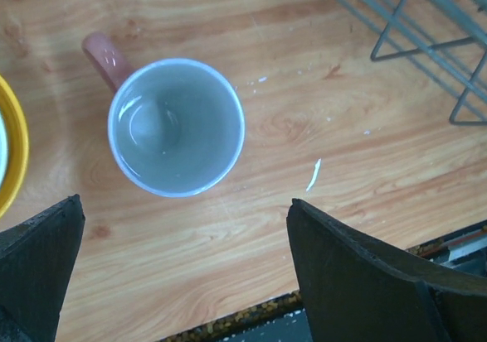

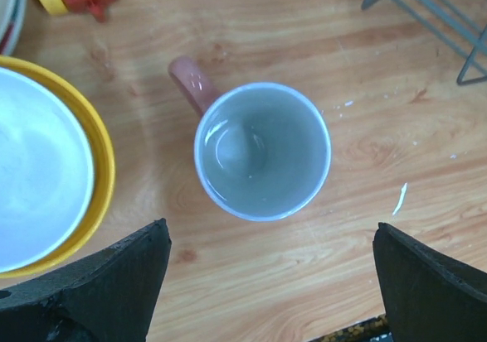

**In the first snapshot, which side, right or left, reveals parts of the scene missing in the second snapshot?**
right

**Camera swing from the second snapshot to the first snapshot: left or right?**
right

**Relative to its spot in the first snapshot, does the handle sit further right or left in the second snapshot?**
right

